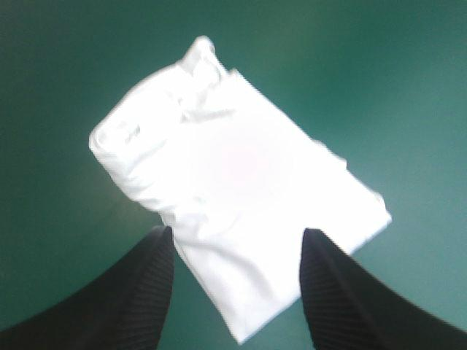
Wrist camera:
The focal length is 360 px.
how far to the T-shirt at pixel (233,182) from the fingertips
Roughly is fine. Answer: 23 cm
